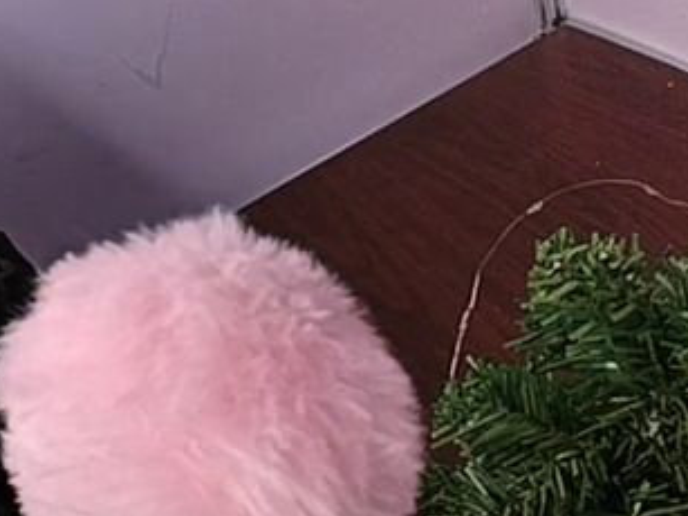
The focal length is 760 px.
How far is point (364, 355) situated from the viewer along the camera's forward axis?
3.59 inches

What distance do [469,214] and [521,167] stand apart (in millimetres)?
81

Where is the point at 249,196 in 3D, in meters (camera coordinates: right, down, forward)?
(-0.111, -0.073, 0.889)

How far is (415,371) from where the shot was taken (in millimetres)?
588

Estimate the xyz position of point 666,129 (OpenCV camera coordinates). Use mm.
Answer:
(329, -122, 718)

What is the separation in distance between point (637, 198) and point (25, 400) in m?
0.65

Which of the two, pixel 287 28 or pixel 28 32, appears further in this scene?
pixel 287 28

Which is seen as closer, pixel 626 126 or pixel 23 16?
pixel 23 16

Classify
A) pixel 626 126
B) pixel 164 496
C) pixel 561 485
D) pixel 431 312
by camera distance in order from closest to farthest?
pixel 164 496, pixel 561 485, pixel 431 312, pixel 626 126

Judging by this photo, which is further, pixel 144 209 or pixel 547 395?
pixel 144 209

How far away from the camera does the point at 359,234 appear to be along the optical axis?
0.73 m

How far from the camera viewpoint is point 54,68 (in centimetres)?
70.0

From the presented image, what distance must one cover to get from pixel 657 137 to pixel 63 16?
599mm

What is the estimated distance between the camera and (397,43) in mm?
892

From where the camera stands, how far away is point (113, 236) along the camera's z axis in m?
0.82

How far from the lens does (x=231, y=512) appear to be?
7.9 centimetres

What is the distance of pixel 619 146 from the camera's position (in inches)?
28.29

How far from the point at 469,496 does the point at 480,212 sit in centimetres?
46.1

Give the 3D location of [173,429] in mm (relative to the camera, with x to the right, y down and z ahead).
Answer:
(-18, 19, 81)

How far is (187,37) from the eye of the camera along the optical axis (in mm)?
756

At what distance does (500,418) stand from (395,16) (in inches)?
26.32

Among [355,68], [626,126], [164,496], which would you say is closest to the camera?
[164,496]
